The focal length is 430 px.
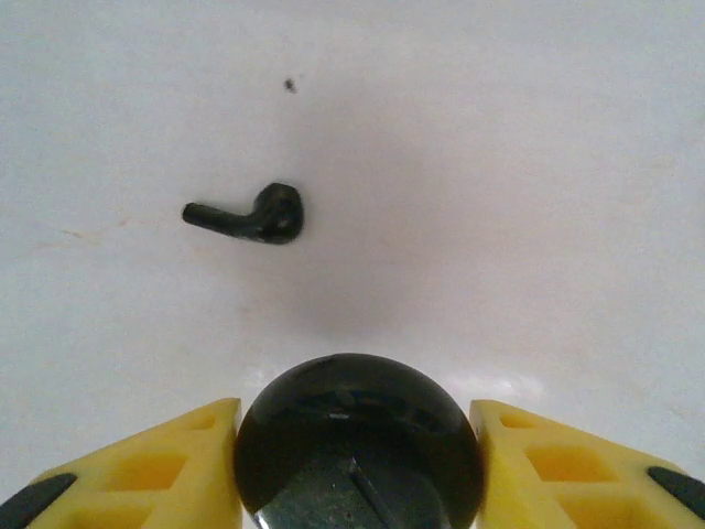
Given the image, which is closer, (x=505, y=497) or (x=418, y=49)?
(x=505, y=497)

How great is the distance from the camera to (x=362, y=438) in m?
0.07

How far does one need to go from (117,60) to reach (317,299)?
0.08 metres

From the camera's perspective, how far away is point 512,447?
0.223 feet

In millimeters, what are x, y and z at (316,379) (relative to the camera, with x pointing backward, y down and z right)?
(-79, 21, -7)

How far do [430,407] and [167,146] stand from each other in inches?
3.72

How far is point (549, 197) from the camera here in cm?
12.6

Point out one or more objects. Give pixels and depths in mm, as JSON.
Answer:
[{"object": "charging case", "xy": [358, 442], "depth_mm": 72}]

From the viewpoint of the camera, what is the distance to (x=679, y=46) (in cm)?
11.6

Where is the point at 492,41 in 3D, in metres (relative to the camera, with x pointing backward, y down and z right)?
(-0.113, -0.058, 0.037)

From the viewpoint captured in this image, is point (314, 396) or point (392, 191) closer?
point (314, 396)

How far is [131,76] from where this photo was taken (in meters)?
0.11

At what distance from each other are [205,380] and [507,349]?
9.8 cm

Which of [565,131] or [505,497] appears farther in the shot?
[565,131]

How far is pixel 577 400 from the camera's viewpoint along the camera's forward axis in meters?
0.15

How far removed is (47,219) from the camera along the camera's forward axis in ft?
0.40

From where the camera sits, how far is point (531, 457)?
0.222ft
